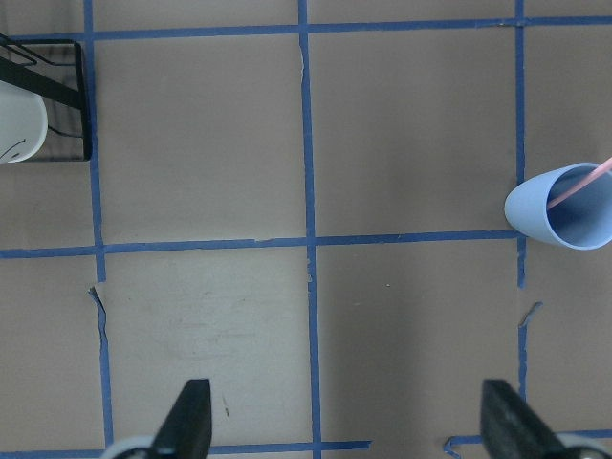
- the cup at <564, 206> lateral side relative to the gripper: right
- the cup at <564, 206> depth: 479 mm
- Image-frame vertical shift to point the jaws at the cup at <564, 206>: up
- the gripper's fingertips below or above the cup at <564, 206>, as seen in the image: below
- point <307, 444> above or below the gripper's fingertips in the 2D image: below
